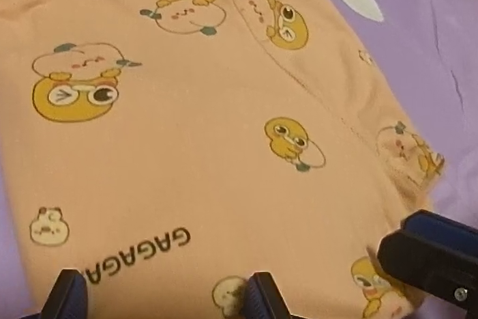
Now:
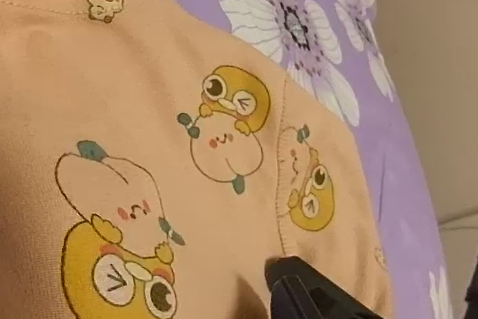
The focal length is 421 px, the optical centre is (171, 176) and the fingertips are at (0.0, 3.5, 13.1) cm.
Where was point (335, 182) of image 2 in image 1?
[302, 13]
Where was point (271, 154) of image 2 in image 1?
[232, 9]
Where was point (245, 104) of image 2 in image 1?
out of view
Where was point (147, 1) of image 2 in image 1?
out of view
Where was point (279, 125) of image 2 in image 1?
out of view
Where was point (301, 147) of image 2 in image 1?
out of view
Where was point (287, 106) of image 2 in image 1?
out of view
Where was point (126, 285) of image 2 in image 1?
[70, 95]
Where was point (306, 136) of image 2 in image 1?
out of view
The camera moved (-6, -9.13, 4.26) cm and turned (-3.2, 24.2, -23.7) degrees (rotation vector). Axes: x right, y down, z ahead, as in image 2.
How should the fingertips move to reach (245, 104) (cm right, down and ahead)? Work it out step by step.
In image 1: out of view, so can't triangulate
Depth ≈ 16.4 cm
Right of the camera = (x − centre x) × depth ÷ focal length = (245 − 171) × 16.4 ÷ 421 = 2.9 cm
Down from the camera = (y − centre y) × depth ÷ focal length = (104 − 176) × 16.4 ÷ 421 = -2.8 cm
Offset = (right, down, depth) − fingertips = (2.9, -2.8, 16.4) − (0.0, 3.5, 13.1) = (2.9, -6.3, 3.3) cm
Between the fingers? no
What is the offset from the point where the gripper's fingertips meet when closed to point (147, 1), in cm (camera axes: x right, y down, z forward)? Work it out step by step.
In image 1: out of view, so can't triangulate
Depth ≈ 14.3 cm
Right of the camera ≈ -0.9 cm
Down from the camera ≈ -6.3 cm
Offset = (right, down, depth) − fingertips = (-0.9, -6.3, 14.3) − (0.0, 3.5, 13.1) = (-0.9, -9.8, 1.2) cm
Between the fingers? no
